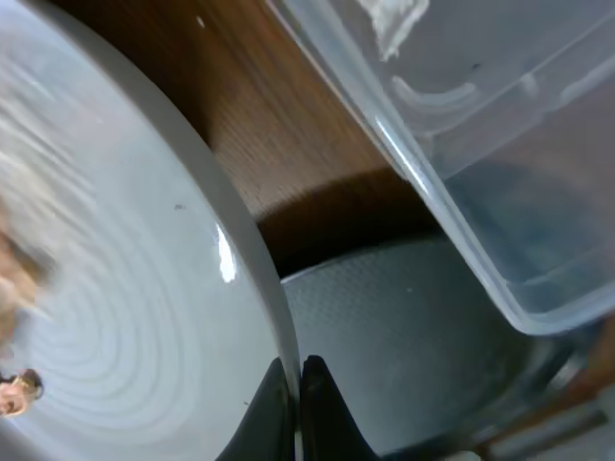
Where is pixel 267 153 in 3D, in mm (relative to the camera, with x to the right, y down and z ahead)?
(-18, -34, 182)

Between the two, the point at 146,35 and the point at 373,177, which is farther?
the point at 373,177

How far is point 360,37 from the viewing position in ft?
0.51

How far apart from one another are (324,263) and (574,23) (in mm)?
153

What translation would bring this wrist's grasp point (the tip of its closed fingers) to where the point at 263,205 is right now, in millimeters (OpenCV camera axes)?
(-19, -46, 104)

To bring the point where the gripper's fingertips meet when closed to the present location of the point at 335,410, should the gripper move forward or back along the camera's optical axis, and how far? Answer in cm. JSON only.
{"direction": "back", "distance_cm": 2.7}

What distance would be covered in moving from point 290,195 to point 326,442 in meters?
0.15

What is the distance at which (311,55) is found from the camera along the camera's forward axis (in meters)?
0.16

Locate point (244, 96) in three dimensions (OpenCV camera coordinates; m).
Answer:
(-0.025, -0.053, 0.164)

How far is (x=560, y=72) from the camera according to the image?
18.2cm

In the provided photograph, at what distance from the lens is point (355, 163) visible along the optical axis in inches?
7.70

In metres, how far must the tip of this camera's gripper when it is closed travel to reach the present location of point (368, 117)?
0.12

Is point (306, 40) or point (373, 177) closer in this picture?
point (306, 40)

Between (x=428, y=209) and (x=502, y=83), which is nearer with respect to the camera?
(x=502, y=83)

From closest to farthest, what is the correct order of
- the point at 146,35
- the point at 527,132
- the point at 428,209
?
the point at 146,35, the point at 527,132, the point at 428,209

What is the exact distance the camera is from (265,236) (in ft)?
0.69

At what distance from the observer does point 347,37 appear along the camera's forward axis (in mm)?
154

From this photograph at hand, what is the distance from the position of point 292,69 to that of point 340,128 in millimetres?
34

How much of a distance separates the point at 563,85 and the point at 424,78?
2.68 inches

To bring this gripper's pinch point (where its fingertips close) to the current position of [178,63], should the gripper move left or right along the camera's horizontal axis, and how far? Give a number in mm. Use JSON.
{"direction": "left", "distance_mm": 45}

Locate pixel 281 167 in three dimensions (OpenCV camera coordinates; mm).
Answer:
(-12, -29, 188)

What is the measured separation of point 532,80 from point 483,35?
0.116ft

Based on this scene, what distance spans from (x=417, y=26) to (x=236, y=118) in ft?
0.25

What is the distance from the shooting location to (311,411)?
0.220ft

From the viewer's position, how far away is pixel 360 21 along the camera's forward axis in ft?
0.49

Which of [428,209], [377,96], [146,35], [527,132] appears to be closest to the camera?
[146,35]

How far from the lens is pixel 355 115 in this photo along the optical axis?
0.18 m
